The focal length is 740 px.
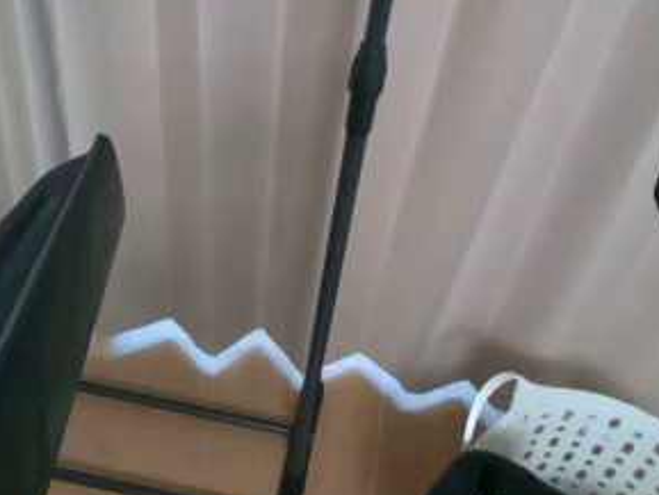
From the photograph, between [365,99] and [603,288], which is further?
[603,288]

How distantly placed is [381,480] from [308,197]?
0.52 meters

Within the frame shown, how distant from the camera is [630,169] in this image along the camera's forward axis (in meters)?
0.93

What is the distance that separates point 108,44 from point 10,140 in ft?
0.90

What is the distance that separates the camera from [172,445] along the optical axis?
4.152 feet

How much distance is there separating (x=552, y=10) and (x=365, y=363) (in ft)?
2.61

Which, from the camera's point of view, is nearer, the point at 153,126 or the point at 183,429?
the point at 153,126

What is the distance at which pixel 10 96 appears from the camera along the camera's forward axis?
1024 millimetres

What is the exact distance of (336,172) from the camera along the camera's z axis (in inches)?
40.12

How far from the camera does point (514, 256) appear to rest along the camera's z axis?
112.6cm

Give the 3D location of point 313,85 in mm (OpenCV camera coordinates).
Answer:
(-20, -210, 947)

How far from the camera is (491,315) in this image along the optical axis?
124.1 centimetres

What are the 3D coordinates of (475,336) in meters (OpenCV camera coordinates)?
(0.253, 0.152, 1.285)

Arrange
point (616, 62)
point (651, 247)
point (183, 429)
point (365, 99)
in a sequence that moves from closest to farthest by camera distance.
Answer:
point (365, 99) → point (616, 62) → point (651, 247) → point (183, 429)

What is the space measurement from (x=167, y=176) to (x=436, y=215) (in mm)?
405

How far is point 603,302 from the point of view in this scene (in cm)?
112.7

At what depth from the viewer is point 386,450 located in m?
1.31

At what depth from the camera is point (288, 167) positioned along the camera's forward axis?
1.07m

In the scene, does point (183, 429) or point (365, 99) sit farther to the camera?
point (183, 429)

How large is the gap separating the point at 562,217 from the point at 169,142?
1.863 ft

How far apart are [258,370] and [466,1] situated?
2.616 feet

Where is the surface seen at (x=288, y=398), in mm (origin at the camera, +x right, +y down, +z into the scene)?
(-73, 270, 1357)

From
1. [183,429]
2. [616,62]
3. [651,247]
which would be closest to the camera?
[616,62]
